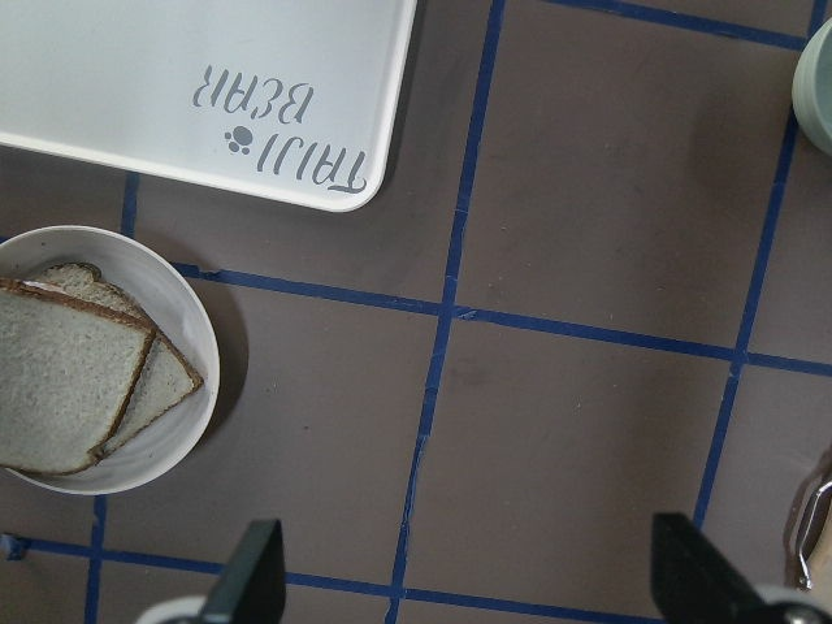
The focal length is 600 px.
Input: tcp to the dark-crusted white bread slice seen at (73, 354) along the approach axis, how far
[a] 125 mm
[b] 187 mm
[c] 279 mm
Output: c
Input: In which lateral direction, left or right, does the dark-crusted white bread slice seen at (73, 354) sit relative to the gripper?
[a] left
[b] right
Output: a
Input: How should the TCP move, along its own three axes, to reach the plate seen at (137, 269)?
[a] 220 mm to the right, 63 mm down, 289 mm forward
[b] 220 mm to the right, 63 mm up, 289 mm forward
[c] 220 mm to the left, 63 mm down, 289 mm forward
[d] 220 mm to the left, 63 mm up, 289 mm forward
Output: d
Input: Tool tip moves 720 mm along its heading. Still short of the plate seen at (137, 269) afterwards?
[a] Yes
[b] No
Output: b
